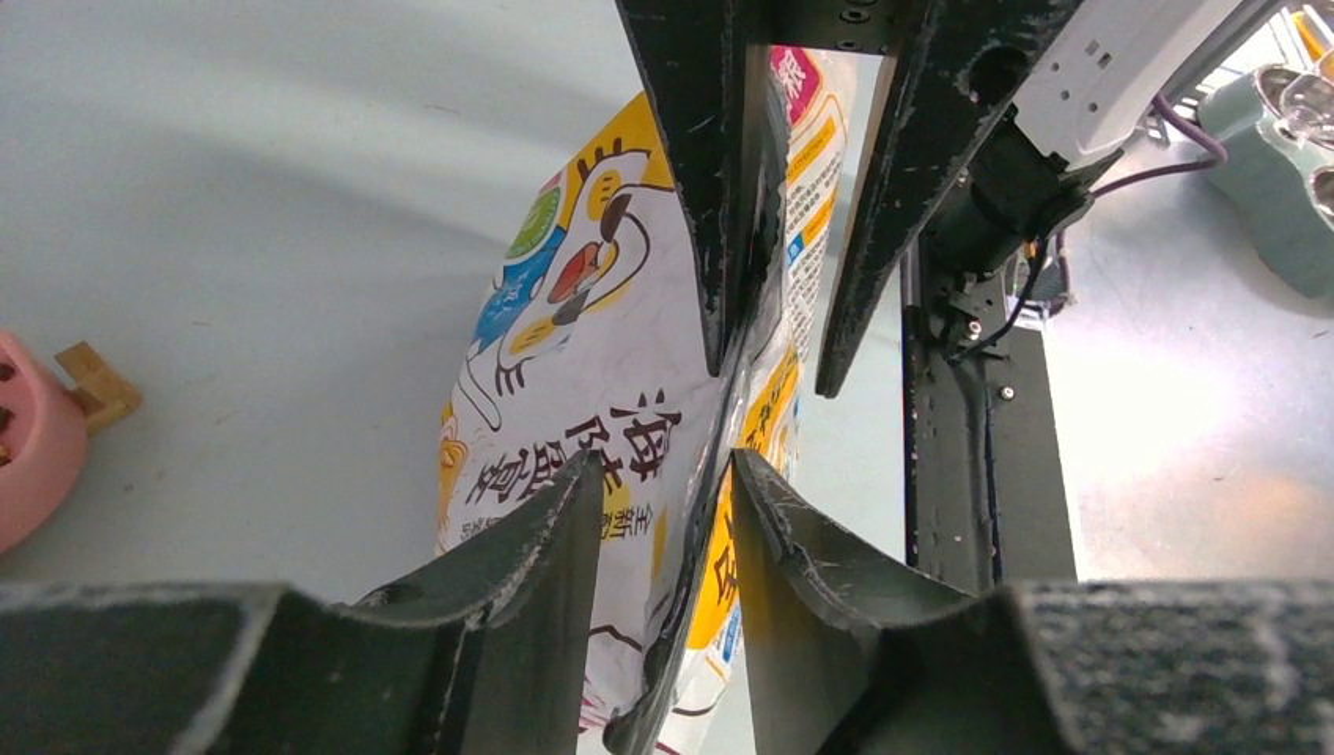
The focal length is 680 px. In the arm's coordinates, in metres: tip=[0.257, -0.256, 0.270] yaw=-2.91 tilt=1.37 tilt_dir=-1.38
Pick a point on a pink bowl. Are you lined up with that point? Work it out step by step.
Pink bowl: pixel (43, 436)
Spot straight below the gripper: (635, 523)
Error right in the picture ≈ -0.264 m
Error up in the picture ≈ 0.076 m
Picture right, in the arm's axes = (cos(yaw), sin(yaw)) = (cos(-2.91), sin(-2.91)) = (-0.973, -0.230)
Picture up, in the arm's axes = (-sin(yaw), cos(yaw)) = (0.230, -0.973)
Move = error right × picture right + error up × picture up = -0.264 × (-0.973, -0.230) + 0.076 × (0.230, -0.973) = (0.274, -0.013) m
Goal = tip + move = (0.257, -0.256) + (0.274, -0.013) = (0.531, -0.269) m
Distance to move = √(0.274² + (-0.013)²) = 0.274 m
Lined up (within 0.02 m)? 0.274 ≥ 0.02, so no
